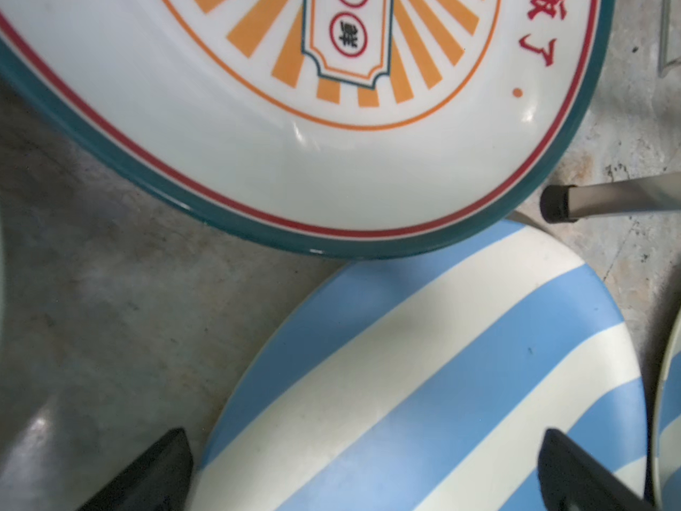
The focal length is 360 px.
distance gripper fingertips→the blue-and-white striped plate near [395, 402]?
3.4 cm
